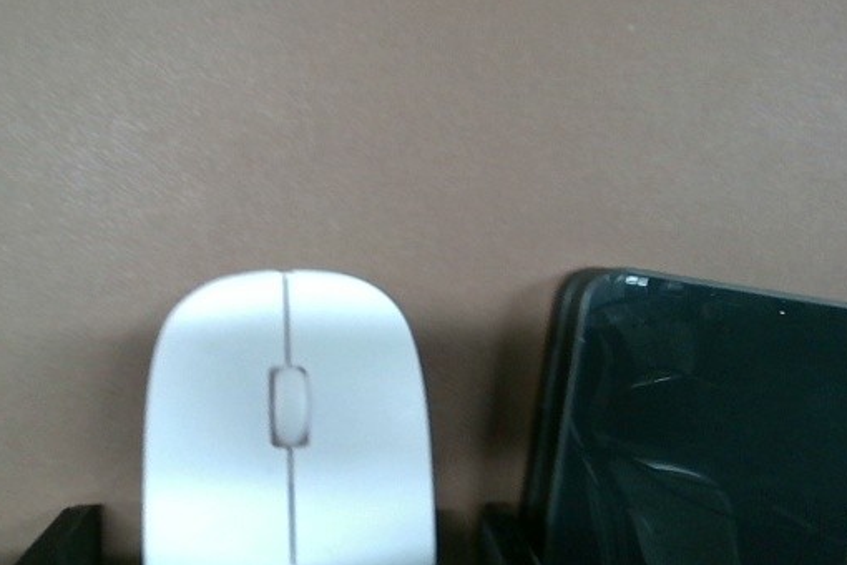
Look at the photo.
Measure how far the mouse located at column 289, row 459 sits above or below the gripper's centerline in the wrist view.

31 mm up

